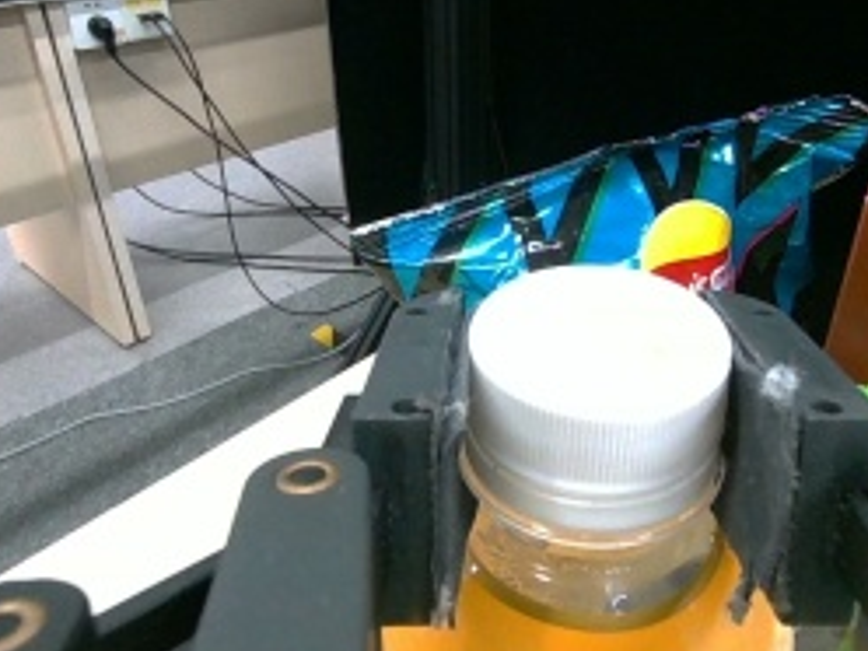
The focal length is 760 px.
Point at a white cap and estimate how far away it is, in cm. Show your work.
Pixel: (565, 467)
Endpoints: (472, 395), (724, 402)
Apparent size = √((724 − 472)² + (402 − 395)²) = 252 px
Physical size ≈ 2.5 cm
Distance from the camera = focal length × physical size ÷ apparent size = 760 × 2.5 ÷ 252 = 7.5 cm
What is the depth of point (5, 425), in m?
1.37
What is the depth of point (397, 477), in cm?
7.3
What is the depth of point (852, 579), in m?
0.07
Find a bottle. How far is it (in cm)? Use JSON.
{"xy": [596, 631], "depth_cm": 7.6}
